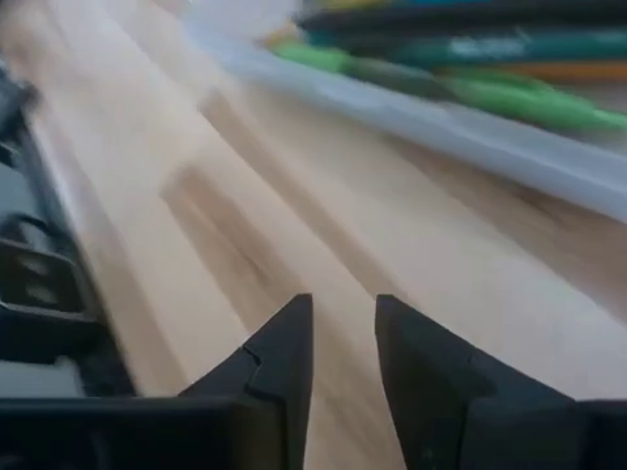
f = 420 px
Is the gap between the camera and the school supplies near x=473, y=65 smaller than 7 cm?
no
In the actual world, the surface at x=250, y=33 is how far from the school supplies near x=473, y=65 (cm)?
14.2 cm
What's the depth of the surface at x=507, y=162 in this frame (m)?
0.138 m
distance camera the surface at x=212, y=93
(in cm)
23.4 cm
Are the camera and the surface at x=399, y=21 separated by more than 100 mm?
yes
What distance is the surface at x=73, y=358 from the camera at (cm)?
17.5 cm
